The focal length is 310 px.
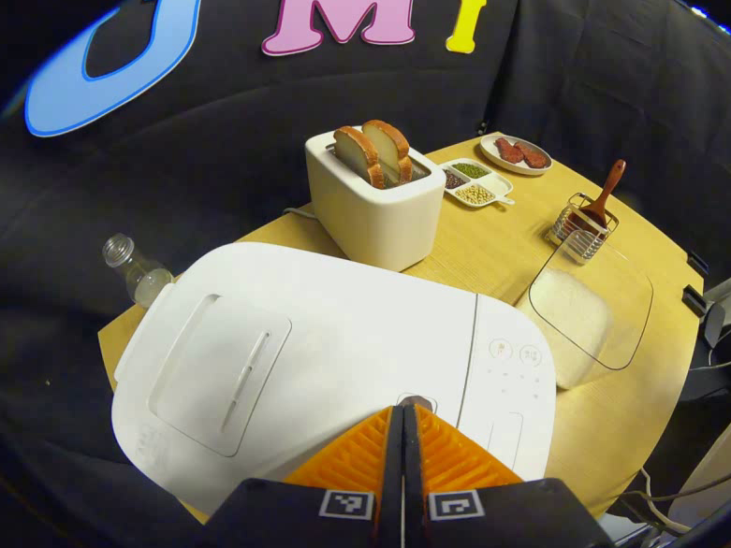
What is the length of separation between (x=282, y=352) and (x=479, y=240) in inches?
17.20

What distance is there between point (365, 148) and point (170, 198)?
33.7 centimetres

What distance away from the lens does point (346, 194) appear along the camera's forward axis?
0.389 m

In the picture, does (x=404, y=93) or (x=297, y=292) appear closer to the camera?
(x=297, y=292)

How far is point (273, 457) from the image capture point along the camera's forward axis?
0.122m

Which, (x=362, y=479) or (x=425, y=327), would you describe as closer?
(x=362, y=479)

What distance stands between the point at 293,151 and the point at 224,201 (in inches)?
6.76

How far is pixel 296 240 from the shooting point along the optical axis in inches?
21.39

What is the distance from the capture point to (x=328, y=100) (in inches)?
19.58

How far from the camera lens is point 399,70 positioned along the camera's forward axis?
0.533 metres

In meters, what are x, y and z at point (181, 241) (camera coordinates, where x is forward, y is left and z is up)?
(0.480, 0.345, 0.069)

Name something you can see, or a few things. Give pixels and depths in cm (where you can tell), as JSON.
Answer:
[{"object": "wooden spoon", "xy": [603, 196], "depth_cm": 39.5}, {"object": "wooden worktop", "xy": [603, 407], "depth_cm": 30.9}, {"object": "small bottle", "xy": [137, 274]}, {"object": "clear glass-lidded rice container", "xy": [589, 313]}, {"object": "small oval button", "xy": [416, 401]}, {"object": "white toaster", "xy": [373, 201], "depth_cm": 35.0}]

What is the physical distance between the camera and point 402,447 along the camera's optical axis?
9.7 cm

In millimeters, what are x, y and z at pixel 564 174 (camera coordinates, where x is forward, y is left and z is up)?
(669, -555, 331)

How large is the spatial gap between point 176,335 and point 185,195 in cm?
37.5

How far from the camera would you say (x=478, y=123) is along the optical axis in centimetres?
89.8

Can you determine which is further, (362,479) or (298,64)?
(298,64)

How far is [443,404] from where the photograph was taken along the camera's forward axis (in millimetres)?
147
